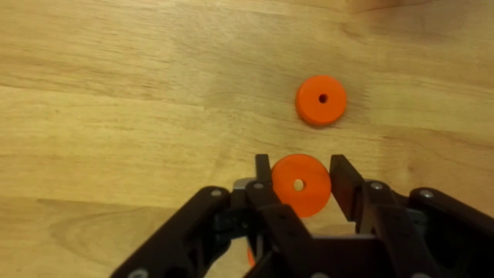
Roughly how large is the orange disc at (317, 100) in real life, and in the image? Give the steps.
Physical size ≈ 3.7 cm
Endpoints: (295, 100), (346, 100)
Apparent size = 346 − 295 = 51 px
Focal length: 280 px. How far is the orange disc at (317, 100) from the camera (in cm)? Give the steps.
Depth = focal length × physical size / apparent size = 280 × 3.7 / 51 = 20.3 cm
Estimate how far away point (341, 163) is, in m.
0.152
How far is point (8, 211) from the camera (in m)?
0.196
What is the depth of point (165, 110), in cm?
20.6
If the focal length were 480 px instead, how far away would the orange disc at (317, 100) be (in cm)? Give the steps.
Depth = focal length × physical size / apparent size = 480 × 3.7 / 51 = 34.8 cm
